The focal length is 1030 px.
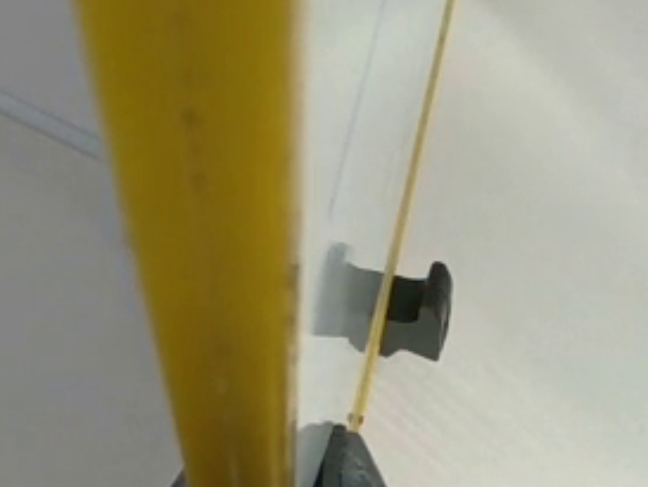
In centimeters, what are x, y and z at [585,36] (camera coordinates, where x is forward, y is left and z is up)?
(38.8, -9.6, 7.5)

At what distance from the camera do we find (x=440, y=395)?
0.289 metres

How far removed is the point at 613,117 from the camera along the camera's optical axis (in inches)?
15.09

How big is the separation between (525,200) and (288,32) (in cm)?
29.3

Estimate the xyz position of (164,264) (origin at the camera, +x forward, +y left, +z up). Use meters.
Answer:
(0.062, 0.010, -0.001)

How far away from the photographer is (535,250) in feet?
1.097

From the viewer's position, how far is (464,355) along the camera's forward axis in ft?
0.983

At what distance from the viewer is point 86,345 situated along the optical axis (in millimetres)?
231

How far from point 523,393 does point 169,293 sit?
0.258 meters

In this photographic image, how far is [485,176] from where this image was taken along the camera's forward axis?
1.085ft

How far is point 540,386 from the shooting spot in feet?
1.033

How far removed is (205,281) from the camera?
2.46 inches

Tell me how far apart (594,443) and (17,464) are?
0.186 metres

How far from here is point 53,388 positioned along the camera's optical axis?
0.223 m

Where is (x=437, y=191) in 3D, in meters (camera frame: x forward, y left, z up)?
(0.316, -0.034, 0.015)
